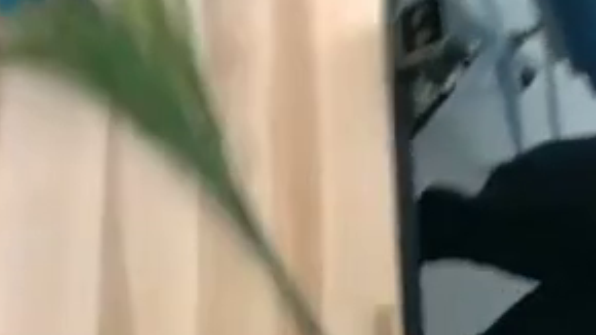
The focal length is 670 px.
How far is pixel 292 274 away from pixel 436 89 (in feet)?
0.555

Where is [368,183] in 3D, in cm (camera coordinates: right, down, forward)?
(4.5, 1.1, 41.2)

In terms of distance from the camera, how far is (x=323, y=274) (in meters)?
0.373

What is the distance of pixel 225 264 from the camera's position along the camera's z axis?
1.105 feet

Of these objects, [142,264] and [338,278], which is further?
[338,278]

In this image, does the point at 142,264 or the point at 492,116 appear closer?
the point at 142,264

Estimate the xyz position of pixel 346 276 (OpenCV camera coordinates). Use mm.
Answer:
(28, 63, 383)

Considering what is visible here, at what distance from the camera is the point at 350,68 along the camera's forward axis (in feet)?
1.399

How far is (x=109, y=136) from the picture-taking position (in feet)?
1.043

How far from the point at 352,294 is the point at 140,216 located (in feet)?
0.431

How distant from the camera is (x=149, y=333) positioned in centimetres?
30.4

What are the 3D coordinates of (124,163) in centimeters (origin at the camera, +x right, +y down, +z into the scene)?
(-7.7, -0.1, 31.9)

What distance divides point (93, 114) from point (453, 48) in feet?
0.744

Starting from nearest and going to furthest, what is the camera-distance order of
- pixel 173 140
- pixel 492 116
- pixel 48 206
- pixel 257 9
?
pixel 48 206 < pixel 173 140 < pixel 257 9 < pixel 492 116

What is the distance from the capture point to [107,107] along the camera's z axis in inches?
12.64

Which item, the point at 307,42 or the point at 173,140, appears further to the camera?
the point at 307,42

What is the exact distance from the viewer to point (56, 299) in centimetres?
28.5

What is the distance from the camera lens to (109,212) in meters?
0.308

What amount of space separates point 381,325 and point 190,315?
0.412 feet

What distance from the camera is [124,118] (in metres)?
0.325

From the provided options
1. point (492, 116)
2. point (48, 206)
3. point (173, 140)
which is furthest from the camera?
point (492, 116)

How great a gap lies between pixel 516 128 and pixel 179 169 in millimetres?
1759

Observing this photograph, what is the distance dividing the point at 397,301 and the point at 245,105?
0.148 m
